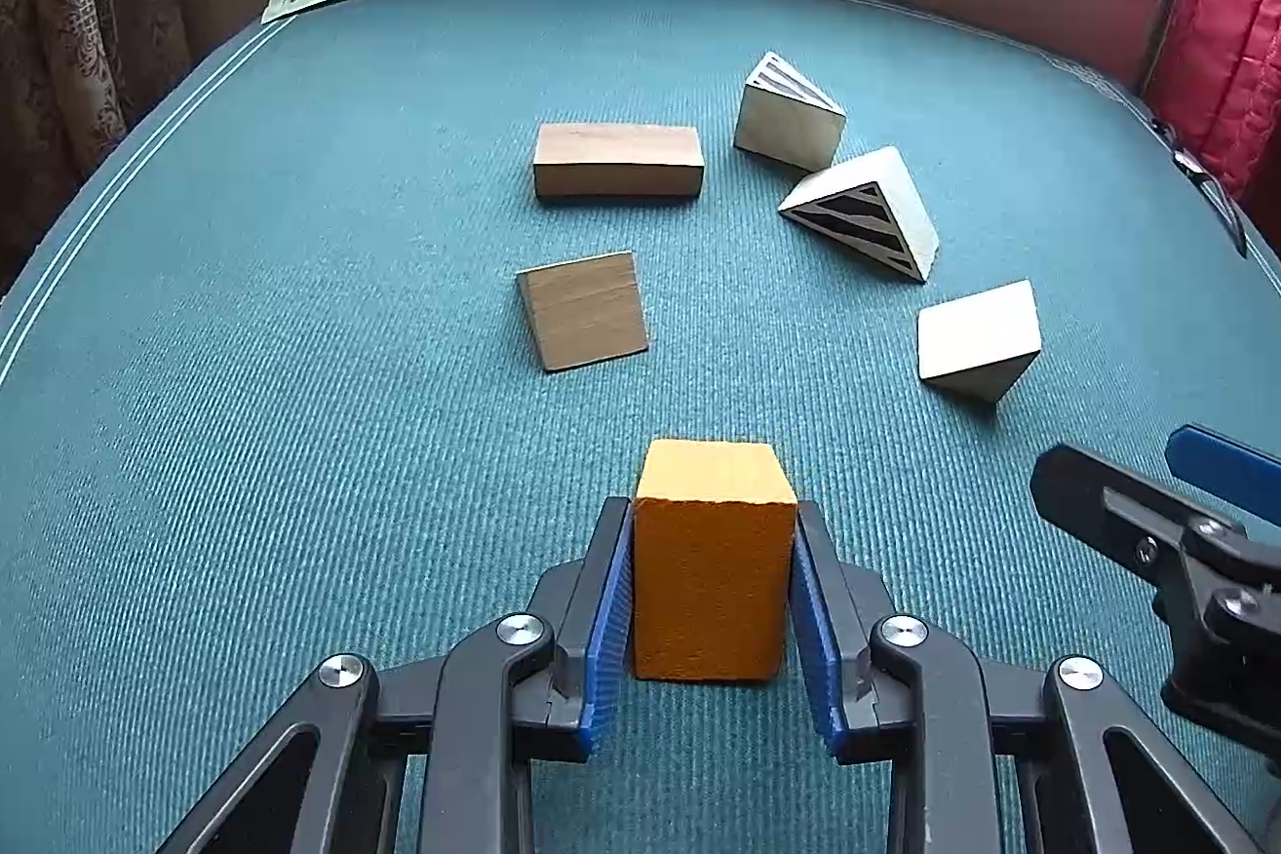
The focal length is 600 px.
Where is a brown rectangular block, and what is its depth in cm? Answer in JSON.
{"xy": [588, 158], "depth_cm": 19.5}
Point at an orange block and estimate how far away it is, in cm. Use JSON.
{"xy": [713, 506], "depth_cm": 10.6}
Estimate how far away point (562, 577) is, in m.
0.094
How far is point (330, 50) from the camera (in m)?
0.268
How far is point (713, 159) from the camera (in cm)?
22.9
